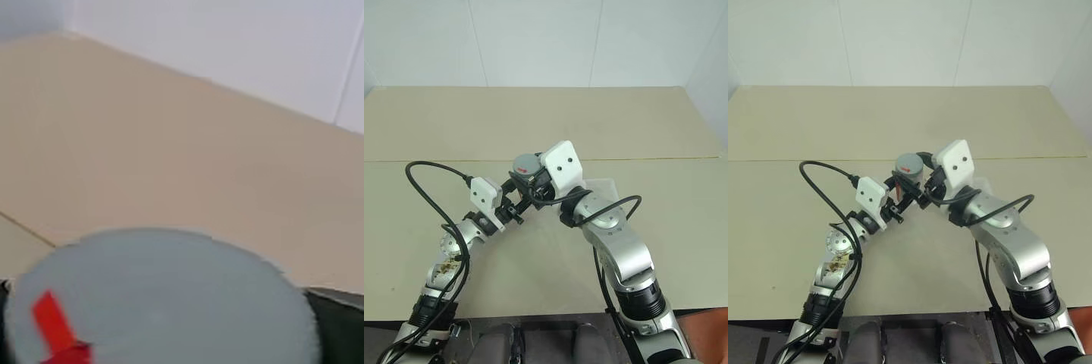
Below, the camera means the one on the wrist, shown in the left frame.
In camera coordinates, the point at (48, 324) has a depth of 8.1 cm.
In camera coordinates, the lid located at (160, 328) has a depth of 8.3 cm.
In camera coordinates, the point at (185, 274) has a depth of 9.4 cm.
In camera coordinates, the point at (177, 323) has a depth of 8.5 cm.
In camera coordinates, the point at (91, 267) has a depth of 9.2 cm.
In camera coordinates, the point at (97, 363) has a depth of 7.6 cm.
